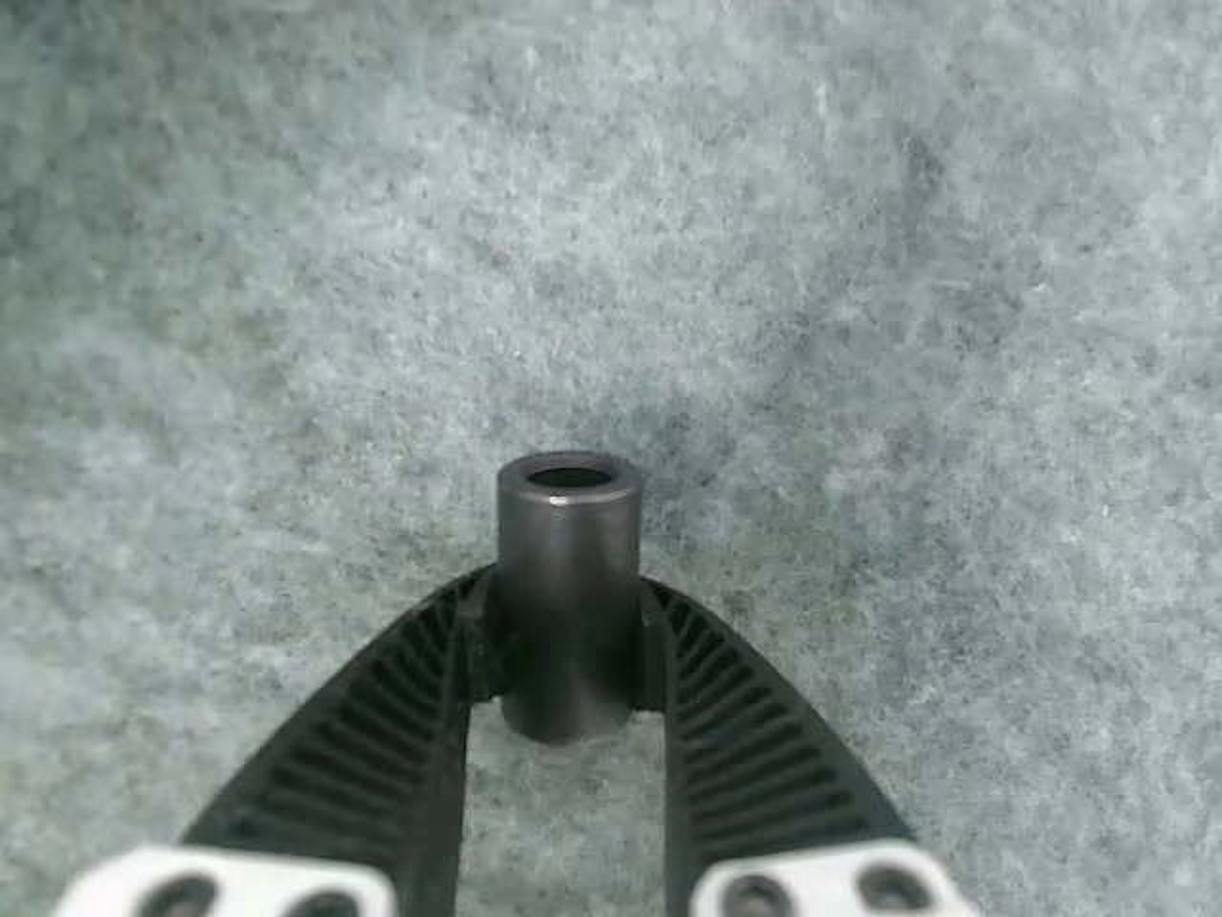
the dark sleeve how wide
I need it in meters.
-> 0.019 m
Tell me how far into the scene the dark sleeve sits, measured from the camera.
[A] 0.052 m
[B] 0.109 m
[C] 0.025 m
-> [B] 0.109 m
What length does the dark sleeve have?
[A] 0.024 m
[B] 0.065 m
[C] 0.039 m
-> [C] 0.039 m
